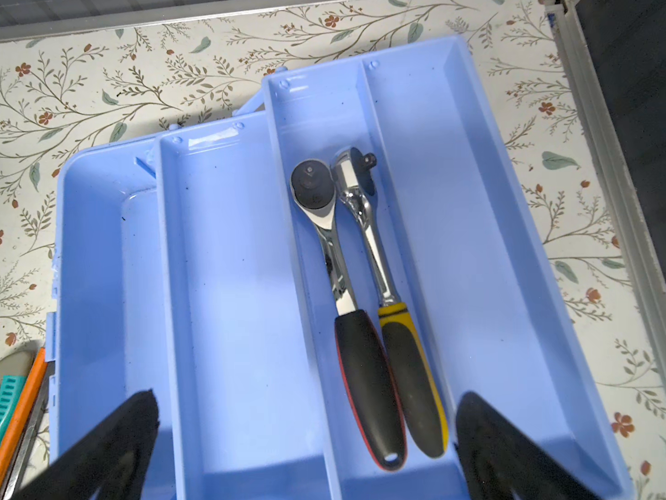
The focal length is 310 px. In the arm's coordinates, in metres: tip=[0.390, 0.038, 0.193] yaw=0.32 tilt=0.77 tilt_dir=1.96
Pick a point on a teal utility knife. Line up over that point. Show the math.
Teal utility knife: pixel (7, 377)
Going straight down, the gripper lands at: (310, 385)
Offset right in the image ≈ -0.270 m
Offset up in the image ≈ -0.011 m, ignoring height (the point only appears above the landing spot because of the viewpoint)
Image right, in the arm's axes = (cos(yaw), sin(yaw)) = (cos(0.32), sin(0.32)) = (0.949, 0.315)
Image up, in the arm's axes = (-sin(yaw), cos(yaw)) = (-0.315, 0.949)
Move = offset right × image right + offset up × image up = -0.270 × (0.949, 0.315) + (-0.011) × (-0.315, 0.949) = (-0.253, -0.095) m
Target = tip + move = (0.390, 0.038) + (-0.253, -0.095) = (0.137, -0.057) m
Length of the move = √((-0.253)² + (-0.095)²) = 0.270 m
Already lined up (within 0.02 m)? 0.270 ≥ 0.02, so no
